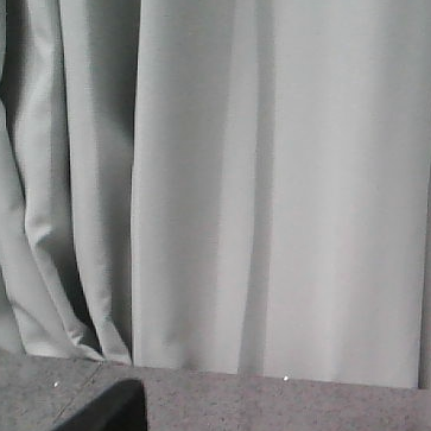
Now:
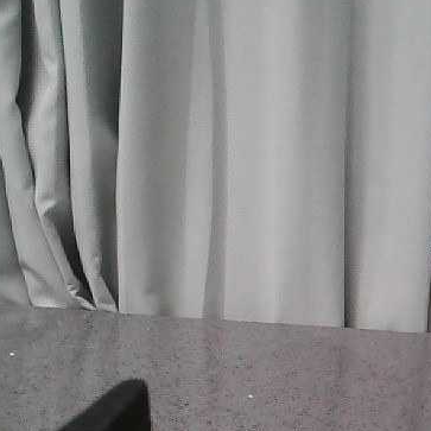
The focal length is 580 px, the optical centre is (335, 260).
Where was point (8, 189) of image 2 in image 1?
out of view
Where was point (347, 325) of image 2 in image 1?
[421, 384]
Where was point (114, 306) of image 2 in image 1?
[128, 357]
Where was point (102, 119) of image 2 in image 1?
[113, 119]
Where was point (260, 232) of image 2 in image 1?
[315, 265]
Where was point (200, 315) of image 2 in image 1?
[234, 370]
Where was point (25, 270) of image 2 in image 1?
[16, 308]
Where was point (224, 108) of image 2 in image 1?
[272, 104]
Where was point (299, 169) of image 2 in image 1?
[371, 186]
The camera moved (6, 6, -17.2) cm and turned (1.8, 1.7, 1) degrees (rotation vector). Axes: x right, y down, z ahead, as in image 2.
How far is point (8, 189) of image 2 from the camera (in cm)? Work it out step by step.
Same point in image 1: out of view, so can't triangulate
Estimated depth: about 69.6 cm
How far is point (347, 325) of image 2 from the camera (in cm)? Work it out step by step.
Same point in image 1: (421, 384)
Lens distortion: small
With the camera's turn undone = (421, 384) rotated by (-1.8, -1.7, -1) degrees = (406, 401)
Shift in y = 401 - 325 = 76 px
Pixels from centre = 401 - 260 = 141 px
Depth = (focal length * move down - pixels from centre * move ahead) / shift = (580 * 6 - 141 * (-17.2)) / 76 = (3480 - (-2425.2)) / 76 = 5905.2 / 76 = 77.7 cm
